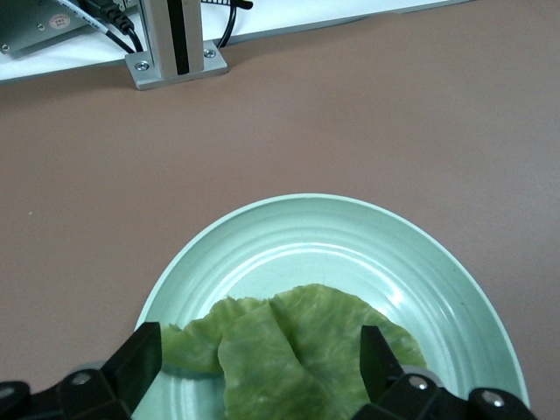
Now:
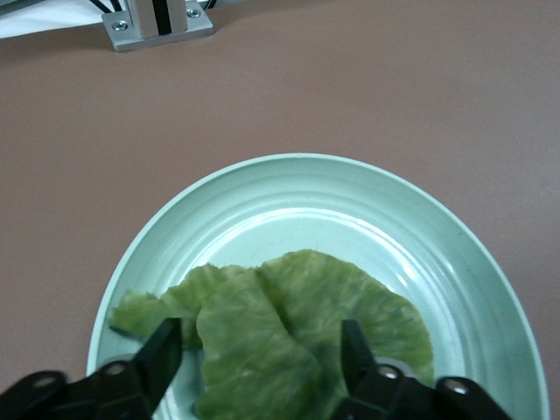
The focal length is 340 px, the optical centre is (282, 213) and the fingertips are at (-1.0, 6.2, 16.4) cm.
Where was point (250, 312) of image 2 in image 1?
[266, 343]
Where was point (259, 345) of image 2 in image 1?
[273, 373]
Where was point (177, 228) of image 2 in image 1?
[198, 263]
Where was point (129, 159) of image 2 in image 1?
[152, 195]
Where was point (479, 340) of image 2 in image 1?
[471, 370]
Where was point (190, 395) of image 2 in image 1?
[210, 419]
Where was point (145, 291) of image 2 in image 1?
[169, 322]
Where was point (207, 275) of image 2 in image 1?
[228, 308]
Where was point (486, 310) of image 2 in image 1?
[478, 341]
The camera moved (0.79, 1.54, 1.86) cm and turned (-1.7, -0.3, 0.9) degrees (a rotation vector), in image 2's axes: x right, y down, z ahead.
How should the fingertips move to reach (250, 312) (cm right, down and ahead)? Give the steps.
Match in image 1: (266, 343)
Lens distortion: small
With the camera's turn undone = (266, 343) rotated by (1.7, 0.3, -0.9) degrees = (270, 332)
Shift in x = 270 - 250 = 20 px
Pixels from centre = 270 - 282 = -12 px
Depth = (focal length * move right - pixels from centre * move ahead) / shift = (340 * 0.79 - (-12) * 1.86) / 20 = (268.6 - (-22.32)) / 20 = 290.92 / 20 = 14.5 cm
Right of the camera = (x - centre x) * depth / focal length = (250 - 282) * 14.5 / 340 = -1.4 cm
Down from the camera = (y - centre y) * depth / focal length = (312 - 213) * 14.5 / 340 = 4.2 cm
Offset = (right, down, depth) - fingertips = (-1.4, 4.2, 14.5) - (-1.0, 6.2, 16.4) = (-0.4, -2.0, -1.9) cm
Between the fingers? no
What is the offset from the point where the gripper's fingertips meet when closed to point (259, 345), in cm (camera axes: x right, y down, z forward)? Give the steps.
Match in image 1: (273, 373)
Lens distortion: small
With the camera's turn undone = (273, 373) rotated by (1.7, 0.3, -0.9) degrees = (277, 361)
Shift in x = 277 - 259 = 18 px
Pixels from centre = 277 - 282 = -5 px
Depth = (focal length * move right - pixels from centre * move ahead) / shift = (340 * 0.79 - (-5) * 1.86) / 18 = (268.6 - (-9.3)) / 18 = 277.9 / 18 = 15.4 cm
Right of the camera = (x - centre x) * depth / focal length = (259 - 282) * 15.4 / 340 = -1.0 cm
Down from the camera = (y - centre y) * depth / focal length = (345 - 213) * 15.4 / 340 = 6.0 cm
Offset = (right, down, depth) - fingertips = (-1.0, 6.0, 15.4) - (-1.0, 6.2, 16.4) = (0.0, -0.2, -1.0) cm
Between the fingers? yes
